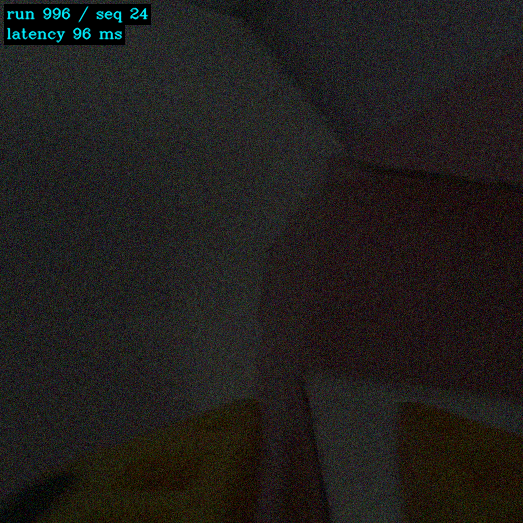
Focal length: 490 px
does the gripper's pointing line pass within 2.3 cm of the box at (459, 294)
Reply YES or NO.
NO
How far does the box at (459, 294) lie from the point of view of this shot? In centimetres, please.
8.2 cm
